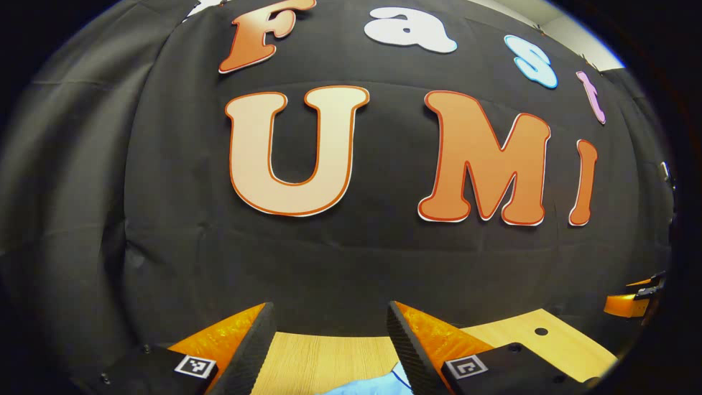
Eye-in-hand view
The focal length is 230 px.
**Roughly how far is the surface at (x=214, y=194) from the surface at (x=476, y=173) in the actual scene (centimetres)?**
64.1 cm

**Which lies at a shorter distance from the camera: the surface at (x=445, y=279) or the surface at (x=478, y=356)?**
the surface at (x=478, y=356)

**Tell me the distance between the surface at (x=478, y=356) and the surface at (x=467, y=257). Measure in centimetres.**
50.2 cm

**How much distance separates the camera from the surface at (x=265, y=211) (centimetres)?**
51.3 cm

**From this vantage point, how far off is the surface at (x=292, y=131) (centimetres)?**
49.5 cm

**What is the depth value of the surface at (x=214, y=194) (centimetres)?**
52.0 cm

